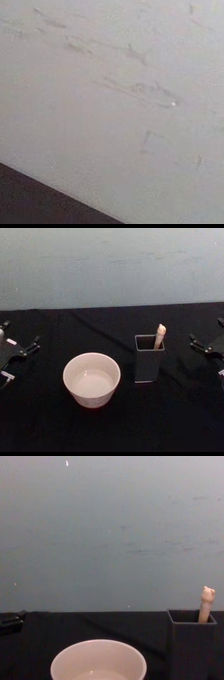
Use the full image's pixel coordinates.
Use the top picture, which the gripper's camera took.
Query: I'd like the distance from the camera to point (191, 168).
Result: 0.419 meters.
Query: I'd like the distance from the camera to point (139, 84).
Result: 0.400 meters.
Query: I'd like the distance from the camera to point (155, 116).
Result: 0.408 meters.
